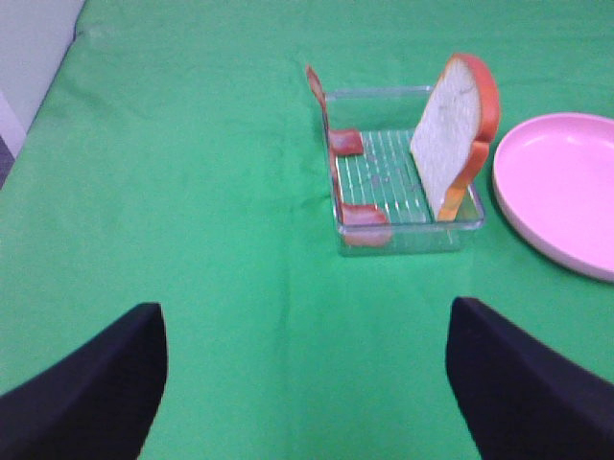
How far back from the lens is the bread slice at <455, 133>?
[A] 0.291 m
[B] 0.629 m
[C] 0.428 m
[D] 0.198 m
C
Tell me if the bread slice at <455, 133> is further right than the fingers.
[A] No
[B] Yes
B
